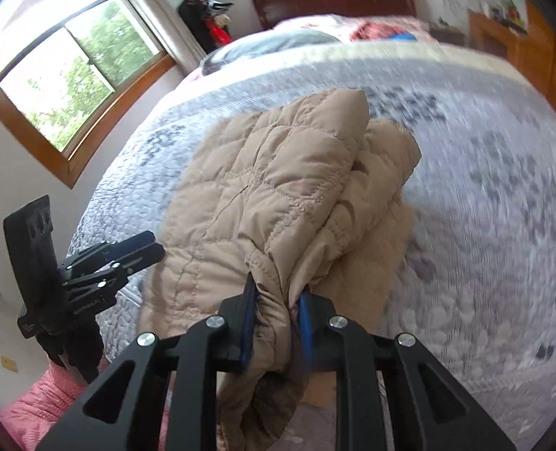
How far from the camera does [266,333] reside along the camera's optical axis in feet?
0.306

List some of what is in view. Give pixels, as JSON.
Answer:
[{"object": "beige jacket", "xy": [269, 188]}]

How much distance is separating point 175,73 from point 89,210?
1.642 metres

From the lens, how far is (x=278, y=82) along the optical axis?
48.9 cm

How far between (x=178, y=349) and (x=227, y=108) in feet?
1.838

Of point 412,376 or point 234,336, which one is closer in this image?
point 412,376

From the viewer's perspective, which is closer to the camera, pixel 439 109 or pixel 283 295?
pixel 283 295

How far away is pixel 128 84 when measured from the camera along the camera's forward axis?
1.260 m

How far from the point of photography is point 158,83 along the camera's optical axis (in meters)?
1.450

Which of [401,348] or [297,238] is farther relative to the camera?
[297,238]

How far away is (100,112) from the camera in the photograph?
1.113 metres

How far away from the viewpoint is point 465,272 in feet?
0.571

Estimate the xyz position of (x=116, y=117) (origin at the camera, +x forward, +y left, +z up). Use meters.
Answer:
(1.212, 1.175, 0.796)

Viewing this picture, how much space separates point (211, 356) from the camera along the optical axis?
0.064 meters

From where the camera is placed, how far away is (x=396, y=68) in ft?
1.232

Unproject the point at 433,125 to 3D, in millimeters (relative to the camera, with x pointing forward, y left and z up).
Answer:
(271, -244, 157)

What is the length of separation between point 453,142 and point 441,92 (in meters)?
0.162

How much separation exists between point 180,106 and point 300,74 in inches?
17.06
